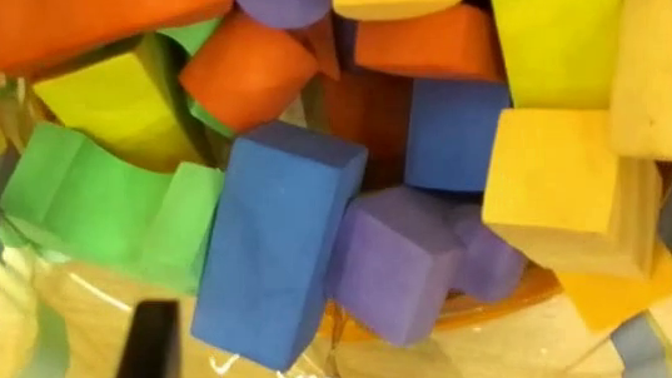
From the lens, the small blue block near (453, 132) is about 322 mm away.
The shorter blue block near (265, 252) lies at roughly 301 mm from the camera.
The depth of point (237, 100) is 314 mm.
Depth-wise, of point (663, 58) and point (119, 255), the nearer is point (663, 58).
The 3D distance between the shorter blue block near (265, 252) and the small blue block near (453, 132) comes to 78 mm.
The estimated depth of point (263, 257) from the camera is 301 mm.
The depth of point (105, 174) is 328 mm.
